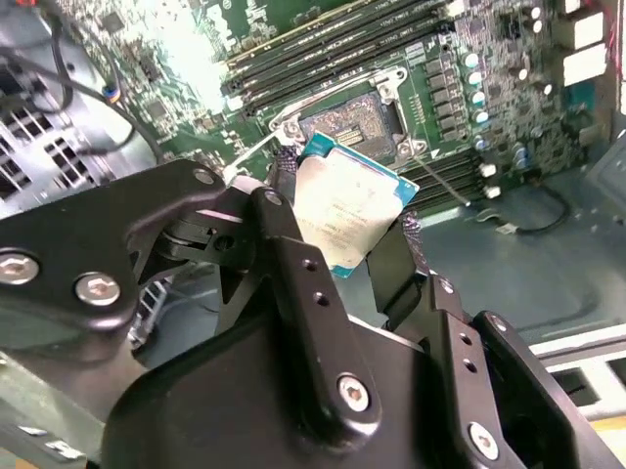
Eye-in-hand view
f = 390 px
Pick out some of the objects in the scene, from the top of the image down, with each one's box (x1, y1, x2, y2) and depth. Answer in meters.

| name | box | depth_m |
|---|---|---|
| green motherboard | [60, 0, 604, 205] | 0.263 |
| black RAM slot | [227, 0, 442, 91] | 0.243 |
| black RAM slot | [229, 0, 415, 81] | 0.247 |
| black RAM slot | [244, 19, 451, 116] | 0.257 |
| black cable | [26, 19, 73, 115] | 0.246 |
| black cable | [0, 47, 164, 163] | 0.258 |
| metal CPU socket | [300, 92, 403, 160] | 0.278 |
| black cable | [77, 127, 137, 156] | 0.311 |
| black cable | [476, 180, 572, 235] | 0.266 |

